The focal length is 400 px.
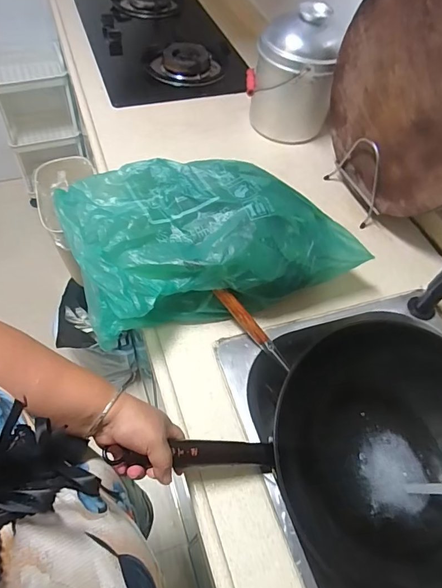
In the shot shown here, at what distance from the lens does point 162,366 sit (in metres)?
0.588

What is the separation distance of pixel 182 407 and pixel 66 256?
28.77 inches

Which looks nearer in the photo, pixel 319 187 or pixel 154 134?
pixel 319 187

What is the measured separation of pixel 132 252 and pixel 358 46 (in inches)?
22.49

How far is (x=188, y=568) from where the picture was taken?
3.757 feet

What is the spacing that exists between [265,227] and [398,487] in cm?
43.2

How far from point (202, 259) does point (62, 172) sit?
28.78 inches

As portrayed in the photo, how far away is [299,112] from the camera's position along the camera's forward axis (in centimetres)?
96.2

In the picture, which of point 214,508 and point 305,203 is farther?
point 305,203

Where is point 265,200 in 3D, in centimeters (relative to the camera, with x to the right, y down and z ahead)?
(6.2, -13.7, 59.7)

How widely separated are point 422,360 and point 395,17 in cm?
54.7

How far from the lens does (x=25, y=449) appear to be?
0.276 metres

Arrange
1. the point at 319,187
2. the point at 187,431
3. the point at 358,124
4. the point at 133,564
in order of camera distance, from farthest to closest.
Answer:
the point at 319,187 > the point at 358,124 > the point at 187,431 > the point at 133,564

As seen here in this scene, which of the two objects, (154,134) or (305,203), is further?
(154,134)

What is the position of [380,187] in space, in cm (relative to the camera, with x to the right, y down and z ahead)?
(29.4, -19.9, 77.5)

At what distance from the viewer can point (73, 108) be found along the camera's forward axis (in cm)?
176.6

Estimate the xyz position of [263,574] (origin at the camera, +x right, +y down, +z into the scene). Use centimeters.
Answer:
(4.6, 32.5, 45.3)

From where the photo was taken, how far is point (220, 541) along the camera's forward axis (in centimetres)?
46.6

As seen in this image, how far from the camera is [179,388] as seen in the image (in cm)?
57.3

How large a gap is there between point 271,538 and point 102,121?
1023mm

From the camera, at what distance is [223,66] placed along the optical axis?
115.6 cm

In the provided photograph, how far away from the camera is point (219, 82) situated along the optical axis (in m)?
1.112

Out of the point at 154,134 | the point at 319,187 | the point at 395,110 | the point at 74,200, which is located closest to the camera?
the point at 74,200
